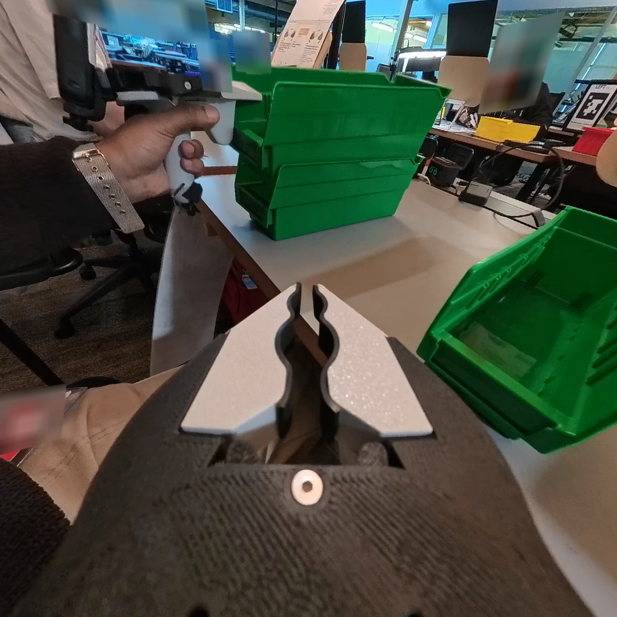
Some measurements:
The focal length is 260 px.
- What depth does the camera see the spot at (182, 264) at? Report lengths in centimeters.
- 66.9 centimeters from the camera.
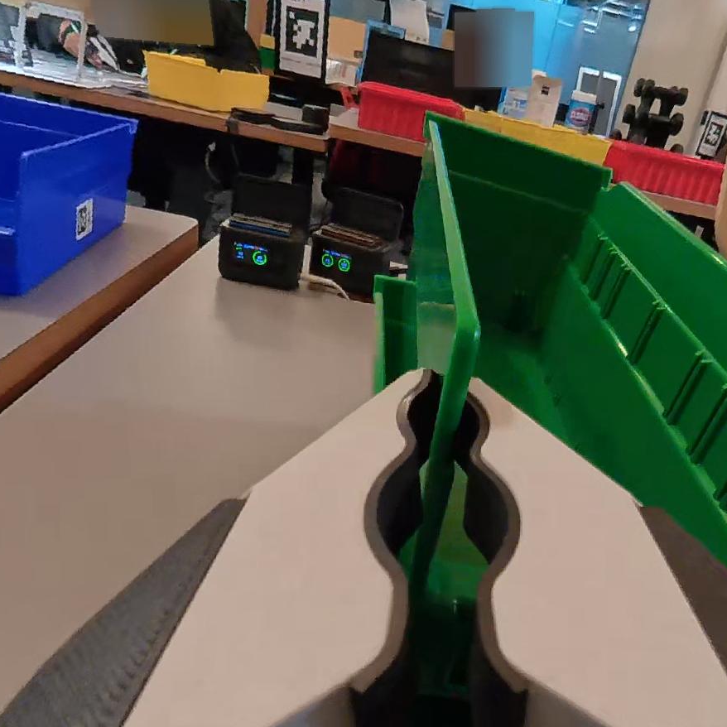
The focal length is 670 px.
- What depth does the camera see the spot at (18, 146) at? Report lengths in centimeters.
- 75.5 centimeters from the camera.
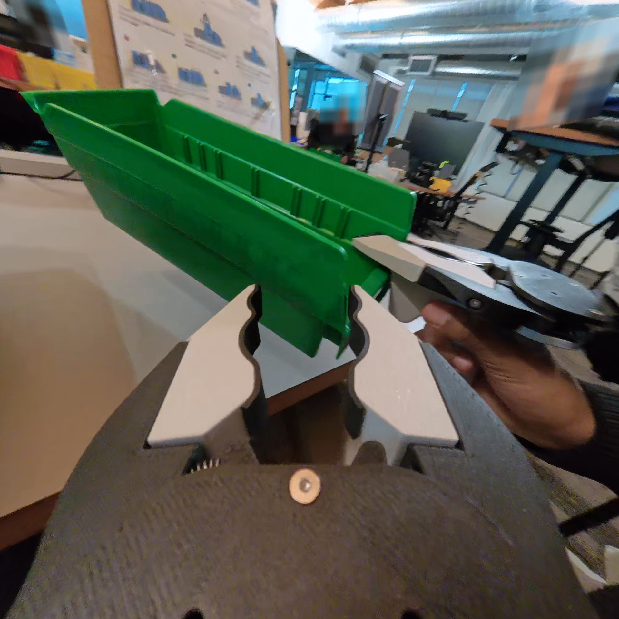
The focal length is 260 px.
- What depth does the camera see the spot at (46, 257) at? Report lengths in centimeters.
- 28.8 centimeters from the camera.
